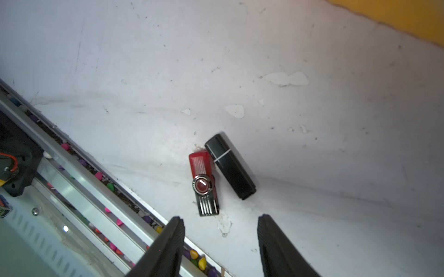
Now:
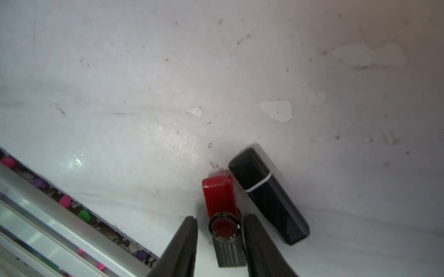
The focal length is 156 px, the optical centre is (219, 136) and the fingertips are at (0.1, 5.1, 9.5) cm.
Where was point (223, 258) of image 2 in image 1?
[202, 208]
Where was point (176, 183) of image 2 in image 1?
[173, 158]
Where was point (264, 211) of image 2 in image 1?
[226, 175]
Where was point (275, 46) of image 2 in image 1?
[233, 73]
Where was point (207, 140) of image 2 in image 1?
[193, 130]
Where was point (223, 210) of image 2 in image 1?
[201, 174]
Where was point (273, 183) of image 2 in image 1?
[231, 155]
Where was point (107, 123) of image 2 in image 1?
[133, 118]
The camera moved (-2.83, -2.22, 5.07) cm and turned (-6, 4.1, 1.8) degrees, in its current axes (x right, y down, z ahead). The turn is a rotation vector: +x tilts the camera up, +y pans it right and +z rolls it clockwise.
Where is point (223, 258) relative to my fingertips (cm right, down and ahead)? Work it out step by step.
Match in image 1: (202, 208)
Lens distortion: small
Without the rotation = (202, 208) rotated by (6, -4.1, -1.8) degrees = (193, 190)
Disparity in y = 190 - 258 = -68 px
Pixels from centre = 190 - 136 = 54 px
Depth = (focal length * move down - pixels from centre * move ahead) / disparity = (156 * (-2.22) - 54 * 5.07) / (-68) = (-346.32 - 273.78) / (-68) = -620.1 / (-68) = 9.1 cm
Right of the camera: about 0.3 cm
Down from the camera: about 6.7 cm
Offset = (right, down, depth) - fingertips = (0.3, 6.7, 9.1) - (0.1, 5.1, 9.5) = (0.2, 1.6, -0.4) cm
If I closed now, would that point be between the fingertips? maybe
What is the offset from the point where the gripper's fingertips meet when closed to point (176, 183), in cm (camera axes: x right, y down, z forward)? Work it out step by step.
Match in image 1: (173, 158)
Lens distortion: small
Without the rotation = (173, 158) rotated by (6, -4.1, -1.8) degrees = (162, 143)
Disparity in y = 143 - 183 = -40 px
Pixels from centre = 143 - 136 = 7 px
Depth = (focal length * move down - pixels from centre * move ahead) / disparity = (156 * (-2.22) - 7 * 5.07) / (-40) = (-346.32 - 35.49) / (-40) = -381.81 / (-40) = 9.5 cm
Right of the camera: about -2.6 cm
Down from the camera: about 2.7 cm
Offset = (right, down, depth) - fingertips = (-2.6, 2.7, 9.5) - (0.1, 5.1, 9.5) = (-2.7, -2.4, 0.0) cm
If I closed now, would that point be between the fingertips? no
